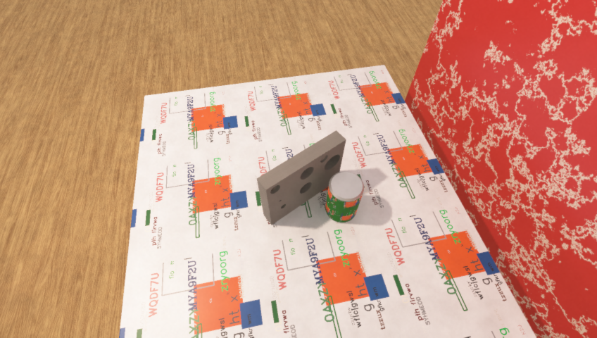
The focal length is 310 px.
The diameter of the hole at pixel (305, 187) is 1.4 inches.
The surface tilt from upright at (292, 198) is 0 degrees.
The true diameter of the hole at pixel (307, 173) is 1.4 inches.
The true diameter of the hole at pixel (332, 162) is 1.8 inches.
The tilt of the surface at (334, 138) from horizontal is 0 degrees.
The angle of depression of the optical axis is 56 degrees.
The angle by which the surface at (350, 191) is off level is 0 degrees.
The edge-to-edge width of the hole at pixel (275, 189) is 0.9 inches.
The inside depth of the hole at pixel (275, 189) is 0.3 inches.
